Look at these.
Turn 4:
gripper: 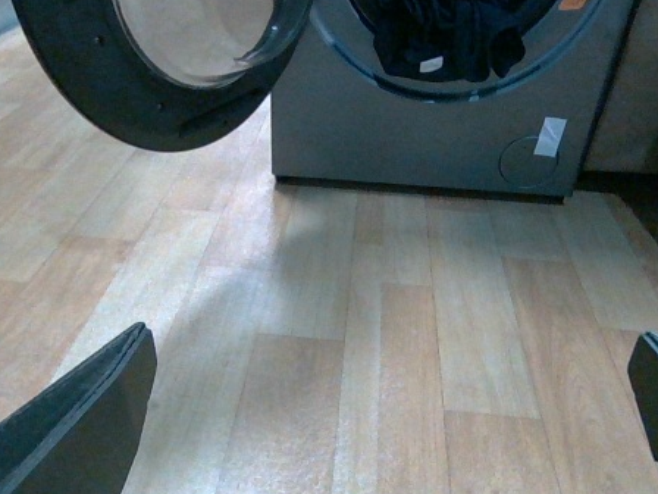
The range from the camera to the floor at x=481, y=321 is 35.9 in.
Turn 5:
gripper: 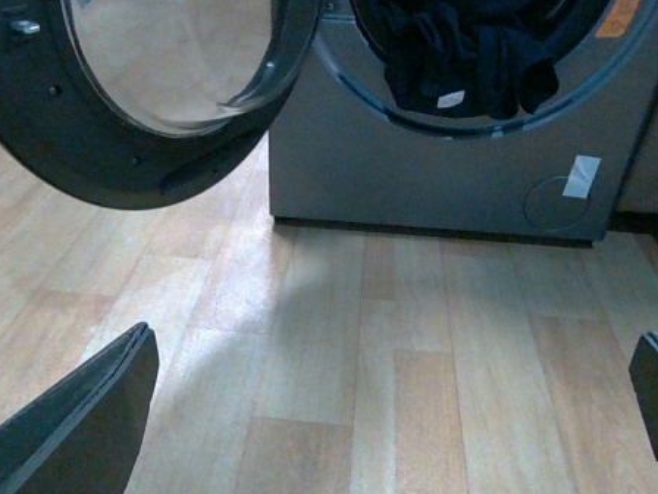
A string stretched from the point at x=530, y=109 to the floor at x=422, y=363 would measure 16.9 in.
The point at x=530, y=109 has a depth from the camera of 35.9 in.
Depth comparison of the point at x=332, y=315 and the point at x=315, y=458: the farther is the point at x=332, y=315.
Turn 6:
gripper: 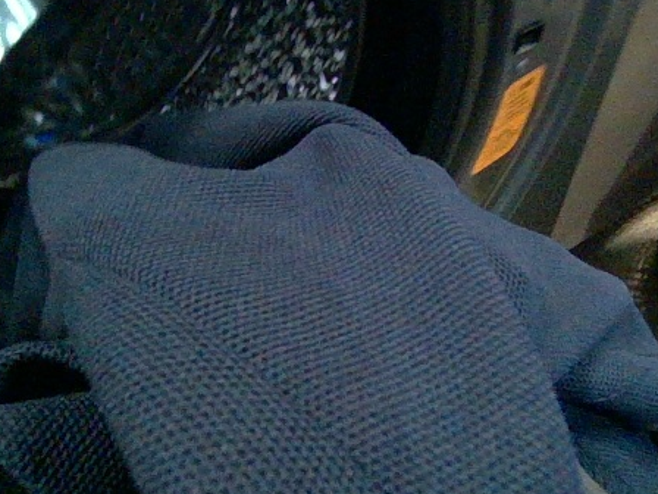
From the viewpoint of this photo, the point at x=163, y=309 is 2.4 in away.
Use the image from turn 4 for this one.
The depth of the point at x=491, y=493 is 26.1 in.
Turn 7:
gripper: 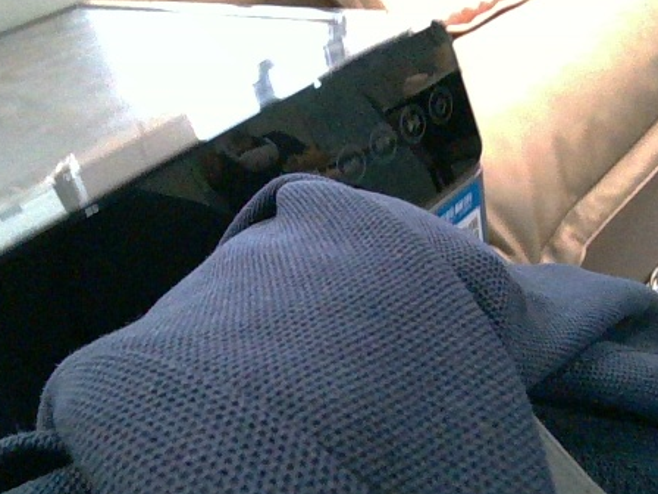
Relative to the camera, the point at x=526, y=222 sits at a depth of 17.0 in.
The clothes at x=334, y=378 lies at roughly 2.3 in from the camera.
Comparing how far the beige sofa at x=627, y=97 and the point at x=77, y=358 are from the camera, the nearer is the point at x=77, y=358.
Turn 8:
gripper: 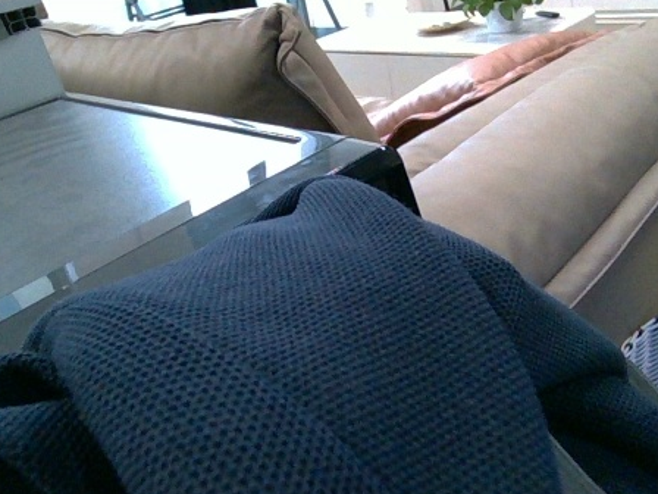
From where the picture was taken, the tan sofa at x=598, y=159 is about 23.8 in away.
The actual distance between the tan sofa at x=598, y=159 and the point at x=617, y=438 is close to 22.7 in.
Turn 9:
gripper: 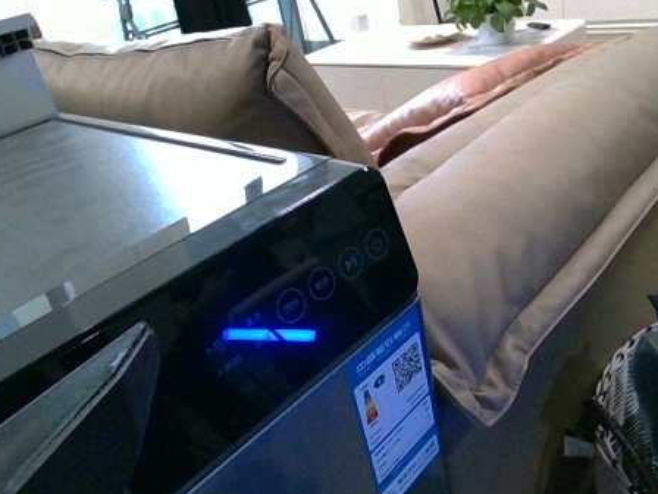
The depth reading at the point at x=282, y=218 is 11.8 in.
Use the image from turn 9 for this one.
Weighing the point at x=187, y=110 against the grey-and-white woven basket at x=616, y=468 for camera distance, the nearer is the grey-and-white woven basket at x=616, y=468.
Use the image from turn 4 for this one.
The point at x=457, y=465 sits 27.3 in from the camera.
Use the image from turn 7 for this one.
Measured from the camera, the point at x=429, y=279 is 2.7 in away.
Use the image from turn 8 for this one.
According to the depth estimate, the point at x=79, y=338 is 2.6 in from the camera.
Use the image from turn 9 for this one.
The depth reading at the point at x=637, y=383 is 3.9 in.
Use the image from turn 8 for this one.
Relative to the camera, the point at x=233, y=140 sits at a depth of 15.5 in.
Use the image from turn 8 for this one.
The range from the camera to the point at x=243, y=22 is 27.0 in.
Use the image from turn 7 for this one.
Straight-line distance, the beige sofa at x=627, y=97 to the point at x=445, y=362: 22.1 in.
